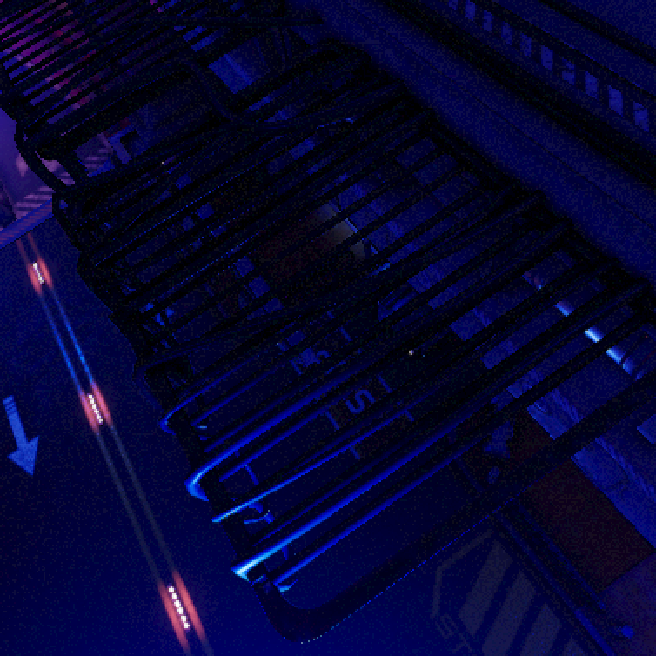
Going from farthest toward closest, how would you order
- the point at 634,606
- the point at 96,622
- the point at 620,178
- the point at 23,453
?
the point at 23,453 > the point at 96,622 > the point at 634,606 > the point at 620,178

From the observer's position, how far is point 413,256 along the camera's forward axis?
115 inches

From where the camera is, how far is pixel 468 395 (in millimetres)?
2681

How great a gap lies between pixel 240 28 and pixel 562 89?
2.37 metres

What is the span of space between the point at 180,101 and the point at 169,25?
1291 cm

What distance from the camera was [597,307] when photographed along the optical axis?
267 centimetres

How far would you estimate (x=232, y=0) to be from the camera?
13.5 ft

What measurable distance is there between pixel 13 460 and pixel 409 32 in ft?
58.8

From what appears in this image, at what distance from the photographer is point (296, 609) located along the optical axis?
240 centimetres

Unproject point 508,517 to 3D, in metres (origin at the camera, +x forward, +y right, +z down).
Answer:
(14.21, 4.13, 4.37)

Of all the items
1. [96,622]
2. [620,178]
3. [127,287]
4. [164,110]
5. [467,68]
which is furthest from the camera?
[164,110]

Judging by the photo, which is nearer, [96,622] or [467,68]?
[467,68]

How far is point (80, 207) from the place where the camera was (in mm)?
3453

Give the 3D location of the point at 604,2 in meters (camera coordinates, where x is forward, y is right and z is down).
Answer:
(3.18, 1.53, -1.84)

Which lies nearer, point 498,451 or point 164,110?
point 498,451

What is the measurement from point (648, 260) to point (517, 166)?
759 mm

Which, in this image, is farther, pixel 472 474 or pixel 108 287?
pixel 472 474

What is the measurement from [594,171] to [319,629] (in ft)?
7.46

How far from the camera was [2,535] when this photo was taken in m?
15.8

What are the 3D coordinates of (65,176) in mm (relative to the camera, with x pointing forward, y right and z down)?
(21215, -10818, -6240)

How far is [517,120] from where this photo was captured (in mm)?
2764

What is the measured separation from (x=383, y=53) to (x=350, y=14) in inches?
13.4

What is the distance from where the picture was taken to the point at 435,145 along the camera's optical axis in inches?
138
